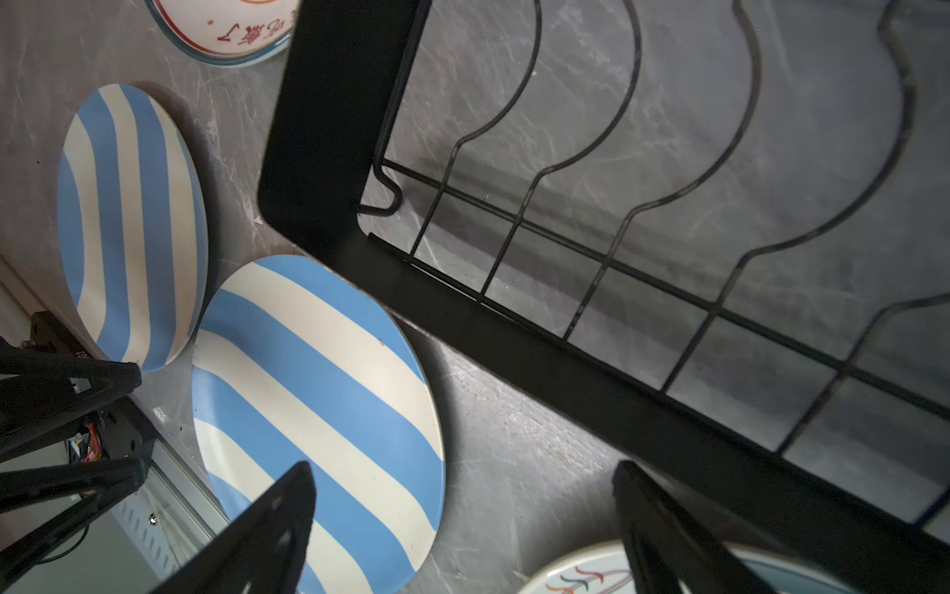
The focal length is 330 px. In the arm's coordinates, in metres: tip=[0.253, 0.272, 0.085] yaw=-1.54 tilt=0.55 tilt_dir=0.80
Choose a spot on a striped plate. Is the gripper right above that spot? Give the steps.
Striped plate: at (130, 205)
Where the gripper would land: (519, 387)
Offset right in the image ≈ -0.309 m
Offset up in the image ≈ 0.099 m
Image right, in the arm's axes = (cos(yaw), sin(yaw)) = (cos(-1.54), sin(-1.54)) = (0.031, -1.000)
Image up, in the arm's axes = (-sin(yaw), cos(yaw)) = (1.000, 0.031)
Move = offset right · image right + offset up · image up = -0.309 · (0.031, -1.000) + 0.099 · (1.000, 0.031) = (0.089, 0.312) m
Target = tip + move = (0.253, 0.272) + (0.089, 0.312) = (0.342, 0.584) m
Length of the move = √(0.089² + 0.312²) = 0.324 m
Lined up (within 0.02 m)? 0.324 ≥ 0.02, so no
